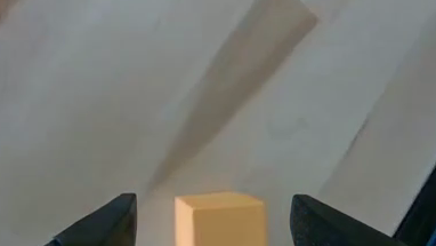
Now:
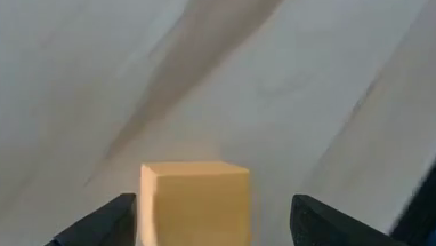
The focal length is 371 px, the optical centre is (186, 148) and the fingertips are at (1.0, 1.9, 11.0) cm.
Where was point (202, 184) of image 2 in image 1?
[228, 215]
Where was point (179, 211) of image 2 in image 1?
[209, 236]
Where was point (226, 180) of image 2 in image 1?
[246, 210]
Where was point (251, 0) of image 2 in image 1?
[262, 58]
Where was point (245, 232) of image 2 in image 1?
out of view
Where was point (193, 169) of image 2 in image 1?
[220, 202]
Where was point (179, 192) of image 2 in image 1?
[210, 222]
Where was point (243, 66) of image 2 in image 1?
[257, 113]
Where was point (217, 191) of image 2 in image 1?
[239, 220]
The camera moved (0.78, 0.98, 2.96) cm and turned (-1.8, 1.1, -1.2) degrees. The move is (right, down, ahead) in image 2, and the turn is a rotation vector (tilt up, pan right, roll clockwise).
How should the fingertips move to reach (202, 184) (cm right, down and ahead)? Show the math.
Match in image 1: (228, 215)
Lens distortion: small, but the parallax is too slight for a reliable depth
Estimated depth ≈ 10.8 cm
Right of the camera = (x - centre x) × depth / focal length = (202 - 186) × 10.8 / 371 = 0.5 cm
Down from the camera = (y - centre y) × depth / focal length = (184 - 148) × 10.8 / 371 = 1.0 cm
Offset = (right, down, depth) - fingertips = (0.5, 1.0, 10.8) - (1.0, 1.9, 11.0) = (-0.5, -0.9, -0.2) cm
Between the fingers? yes
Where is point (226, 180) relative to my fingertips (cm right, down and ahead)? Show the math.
Match in image 1: (246, 210)
Lens distortion: small
Corrected for the turn = (246, 210) rotated by (1.8, -1.1, 1.2) degrees = (237, 199)
Disparity in y = 199 - 180 = 19 px
Pixels from centre = 199 - 148 = 51 px
Depth = (focal length × move down - pixels from centre × move ahead) / disparity = (371 × 0.98 - 51 × 2.96) / 19 = (363.58 - 150.96) / 19 = 212.62 / 19 = 11.2 cm
Right of the camera = (x - centre x) × depth / focal length = (226 - 186) × 11.2 / 371 = 1.2 cm
Down from the camera = (y - centre y) × depth / focal length = (180 - 148) × 11.2 / 371 = 1.0 cm
Offset = (right, down, depth) - fingertips = (1.2, 1.0, 11.2) - (1.0, 1.9, 11.0) = (0.2, -0.9, 0.2) cm
Between the fingers? maybe
